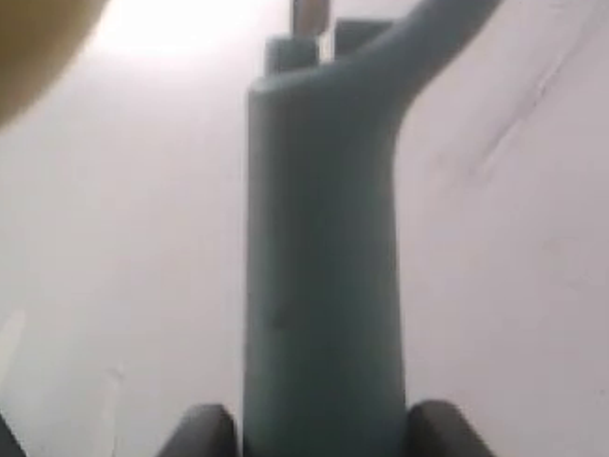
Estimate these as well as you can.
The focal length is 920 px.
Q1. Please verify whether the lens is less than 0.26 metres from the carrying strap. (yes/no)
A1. I can't answer that: there isn't a carrying strap in the photo.

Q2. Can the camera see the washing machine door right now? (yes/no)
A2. No.

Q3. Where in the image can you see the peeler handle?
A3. (x=325, y=290)

